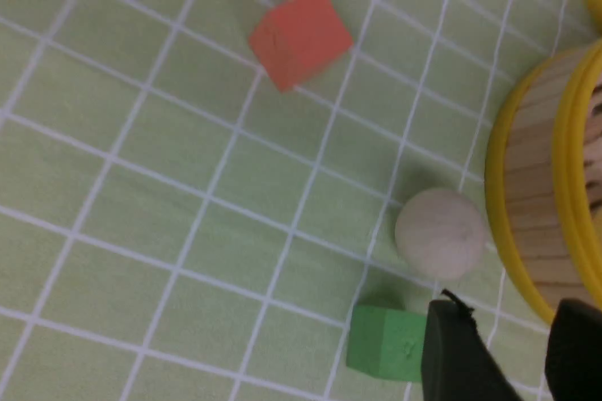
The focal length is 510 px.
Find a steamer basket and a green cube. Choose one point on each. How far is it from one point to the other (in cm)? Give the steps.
Steamer basket: at (580, 143), depth ≈ 27.2 cm
Green cube: at (388, 329), depth ≈ 24.7 cm
Gap across the image ≈ 14.0 cm
Depth gap = 27.2 − 24.7 = 2.5 cm
Distance = √(gap across the image² + depth gap²) = √(14.0² + 2.5²) = 14.2 cm
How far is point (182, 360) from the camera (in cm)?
24.0
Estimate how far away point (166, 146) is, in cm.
25.0
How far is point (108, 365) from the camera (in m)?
0.228
